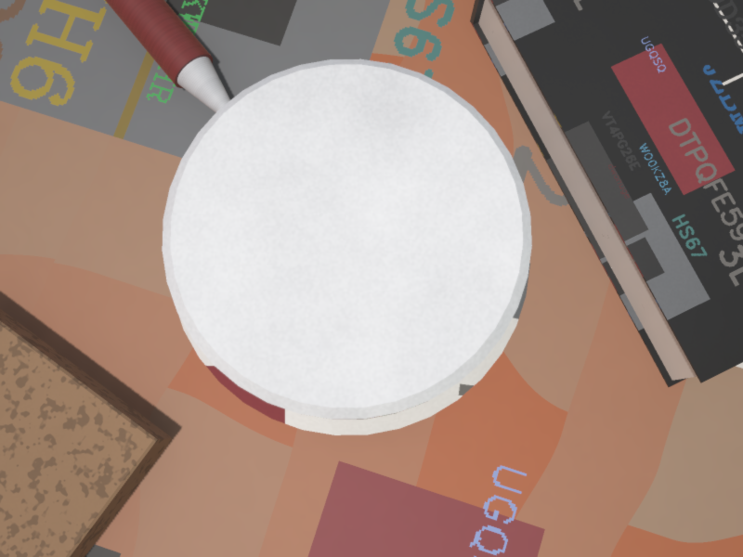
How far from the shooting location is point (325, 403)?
14.9 centimetres

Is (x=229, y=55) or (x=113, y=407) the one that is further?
(x=229, y=55)

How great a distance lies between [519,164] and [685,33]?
0.07 metres

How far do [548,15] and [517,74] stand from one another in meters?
0.02

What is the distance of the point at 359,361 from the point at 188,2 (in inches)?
7.69

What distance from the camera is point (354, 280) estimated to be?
0.502ft

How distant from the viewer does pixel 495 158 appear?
0.16 metres

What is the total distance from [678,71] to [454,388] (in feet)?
0.50

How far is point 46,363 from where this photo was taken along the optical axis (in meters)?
0.25

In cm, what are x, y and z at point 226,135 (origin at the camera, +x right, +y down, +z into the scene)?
(-2.7, -2.7, 15.8)

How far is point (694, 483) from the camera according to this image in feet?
0.88

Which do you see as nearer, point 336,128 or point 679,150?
point 336,128

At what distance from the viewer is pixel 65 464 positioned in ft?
0.81

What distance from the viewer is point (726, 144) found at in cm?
25.8

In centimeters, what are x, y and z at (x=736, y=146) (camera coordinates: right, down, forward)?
(11.3, -4.1, 25.8)

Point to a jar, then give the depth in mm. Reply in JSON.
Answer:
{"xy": [347, 246], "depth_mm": 154}

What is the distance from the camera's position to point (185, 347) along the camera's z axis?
27.5cm

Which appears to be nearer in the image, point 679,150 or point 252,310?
point 252,310
